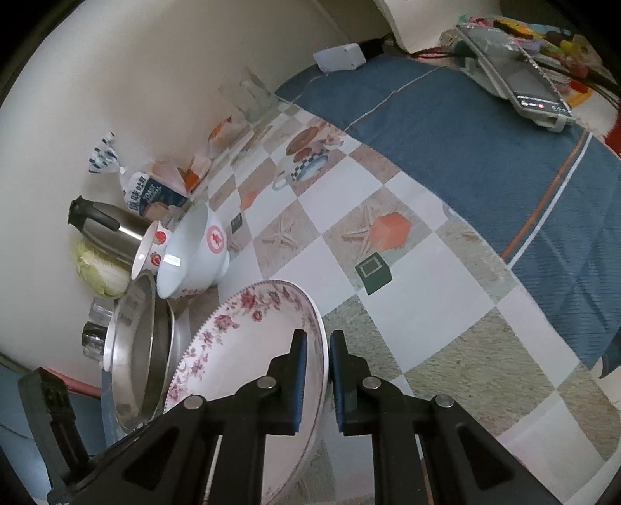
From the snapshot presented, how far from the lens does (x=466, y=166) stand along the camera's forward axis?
0.453 feet

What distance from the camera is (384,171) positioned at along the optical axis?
0.585ft

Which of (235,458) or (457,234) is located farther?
(457,234)

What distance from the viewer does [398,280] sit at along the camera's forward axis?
14.2 cm

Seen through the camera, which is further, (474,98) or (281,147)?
(281,147)

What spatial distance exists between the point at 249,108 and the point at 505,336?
55.6 cm

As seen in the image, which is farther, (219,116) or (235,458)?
(219,116)

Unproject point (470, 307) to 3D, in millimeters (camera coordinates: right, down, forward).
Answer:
(86, 19, 111)

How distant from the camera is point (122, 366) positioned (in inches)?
10.69

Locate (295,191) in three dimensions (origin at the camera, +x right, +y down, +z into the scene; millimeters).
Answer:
(-20, -84, 234)

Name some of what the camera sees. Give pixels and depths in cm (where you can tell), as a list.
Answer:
- white box (342, 56)
- blue cloth (465, 128): 14.7 cm
- plate (248, 349): 18.1 cm
- phone (520, 74)

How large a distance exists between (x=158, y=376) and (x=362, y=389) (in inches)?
8.63

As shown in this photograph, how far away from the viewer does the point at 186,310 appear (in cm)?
27.9

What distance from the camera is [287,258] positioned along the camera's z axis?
204 mm

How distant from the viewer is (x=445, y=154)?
5.97 inches

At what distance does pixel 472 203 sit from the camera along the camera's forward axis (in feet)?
0.42

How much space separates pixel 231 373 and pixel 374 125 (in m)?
0.28

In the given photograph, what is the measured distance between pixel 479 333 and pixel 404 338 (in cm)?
4.5
